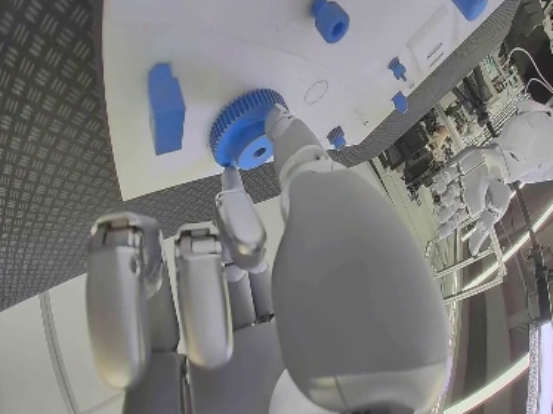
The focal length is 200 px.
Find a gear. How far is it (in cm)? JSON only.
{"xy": [246, 130], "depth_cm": 12.7}
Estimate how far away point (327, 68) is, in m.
0.140
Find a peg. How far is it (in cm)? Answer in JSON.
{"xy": [331, 17], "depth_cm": 6.9}
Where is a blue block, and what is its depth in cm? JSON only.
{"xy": [166, 107], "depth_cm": 6.5}
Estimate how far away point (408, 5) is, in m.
0.112
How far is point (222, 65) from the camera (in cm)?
9.2
